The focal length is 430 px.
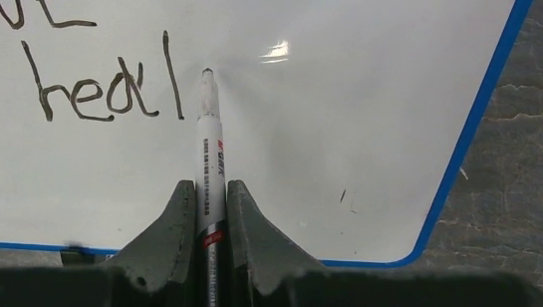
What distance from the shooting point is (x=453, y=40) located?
18.0 centimetres

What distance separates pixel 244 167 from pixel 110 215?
9.4cm

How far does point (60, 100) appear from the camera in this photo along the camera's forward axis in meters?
0.20

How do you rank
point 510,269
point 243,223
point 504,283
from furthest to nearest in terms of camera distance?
point 510,269 → point 243,223 → point 504,283

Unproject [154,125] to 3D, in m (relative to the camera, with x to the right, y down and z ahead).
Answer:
(-0.058, -0.014, 0.208)

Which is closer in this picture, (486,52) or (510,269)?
(486,52)

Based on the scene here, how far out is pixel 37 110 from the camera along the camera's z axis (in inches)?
7.89

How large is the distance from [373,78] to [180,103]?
0.286 feet

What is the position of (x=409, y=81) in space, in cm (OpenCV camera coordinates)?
(5.9, -3.1, 19.3)

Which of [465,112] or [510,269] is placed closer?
[465,112]

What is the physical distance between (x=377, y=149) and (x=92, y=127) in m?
0.14

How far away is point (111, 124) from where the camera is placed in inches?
8.17

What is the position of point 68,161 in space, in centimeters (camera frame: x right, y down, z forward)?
(-11.2, 0.5, 22.5)

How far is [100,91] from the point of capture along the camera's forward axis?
0.19 metres

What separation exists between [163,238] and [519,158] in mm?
306

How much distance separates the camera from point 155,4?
0.17 m

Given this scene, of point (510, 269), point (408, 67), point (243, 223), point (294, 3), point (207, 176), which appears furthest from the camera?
point (510, 269)

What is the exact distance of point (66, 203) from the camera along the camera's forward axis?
0.25 metres

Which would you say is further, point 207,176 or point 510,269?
point 510,269

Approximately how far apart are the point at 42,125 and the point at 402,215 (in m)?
0.20

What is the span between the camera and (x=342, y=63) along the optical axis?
7.34 inches

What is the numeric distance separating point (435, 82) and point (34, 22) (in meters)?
0.17

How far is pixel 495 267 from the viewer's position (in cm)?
32.1
